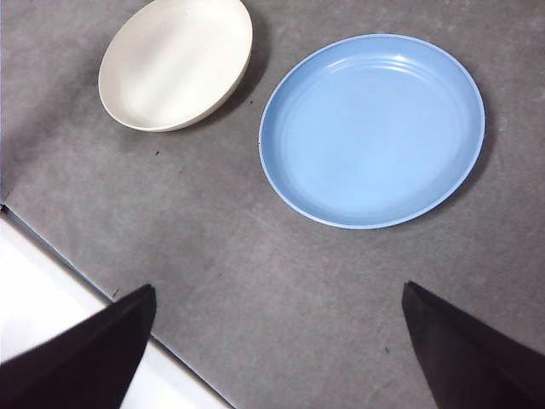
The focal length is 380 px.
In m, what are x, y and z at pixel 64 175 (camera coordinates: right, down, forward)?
(-0.261, -0.033, 0.469)

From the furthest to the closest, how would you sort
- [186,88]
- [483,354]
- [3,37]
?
[3,37]
[186,88]
[483,354]

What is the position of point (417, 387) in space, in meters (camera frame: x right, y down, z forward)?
(0.104, 0.139, 0.291)

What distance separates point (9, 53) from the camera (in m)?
0.589

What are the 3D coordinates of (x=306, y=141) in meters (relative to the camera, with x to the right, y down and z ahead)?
(0.027, -0.062, 0.383)

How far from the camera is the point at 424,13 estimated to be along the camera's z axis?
0.403 m

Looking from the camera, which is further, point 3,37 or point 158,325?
point 3,37

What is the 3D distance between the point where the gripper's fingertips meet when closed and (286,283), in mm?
227

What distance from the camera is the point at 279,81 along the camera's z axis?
0.426m

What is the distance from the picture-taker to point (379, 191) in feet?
1.137

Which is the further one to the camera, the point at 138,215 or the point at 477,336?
the point at 138,215

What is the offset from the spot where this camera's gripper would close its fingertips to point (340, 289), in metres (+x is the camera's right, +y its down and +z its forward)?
(0.052, 0.045, 0.208)

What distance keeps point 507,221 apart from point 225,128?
28.7 centimetres

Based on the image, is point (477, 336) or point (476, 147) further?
point (476, 147)

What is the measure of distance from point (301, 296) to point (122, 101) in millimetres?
315

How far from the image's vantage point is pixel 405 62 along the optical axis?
0.377 metres

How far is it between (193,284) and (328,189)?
15.8cm

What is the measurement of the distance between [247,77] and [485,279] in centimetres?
31.7

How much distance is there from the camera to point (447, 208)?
0.330m

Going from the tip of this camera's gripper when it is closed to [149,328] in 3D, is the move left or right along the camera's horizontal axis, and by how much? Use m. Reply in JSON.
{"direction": "left", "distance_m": 0.041}

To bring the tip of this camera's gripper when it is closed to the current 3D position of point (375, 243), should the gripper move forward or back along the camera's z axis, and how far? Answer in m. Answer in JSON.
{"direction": "forward", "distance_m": 0.213}

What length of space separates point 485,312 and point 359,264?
10.1 cm

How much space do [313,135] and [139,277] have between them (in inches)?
8.96

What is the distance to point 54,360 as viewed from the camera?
0.078m

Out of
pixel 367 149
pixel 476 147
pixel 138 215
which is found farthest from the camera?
pixel 138 215

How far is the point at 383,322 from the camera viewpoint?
0.313 m

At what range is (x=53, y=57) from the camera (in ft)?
1.817
